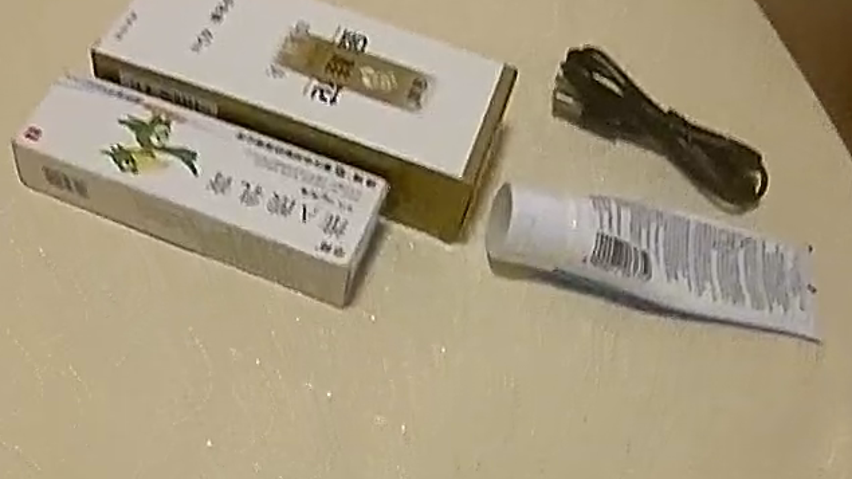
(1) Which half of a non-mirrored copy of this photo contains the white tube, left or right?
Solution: right
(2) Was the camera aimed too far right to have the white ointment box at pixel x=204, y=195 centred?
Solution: yes
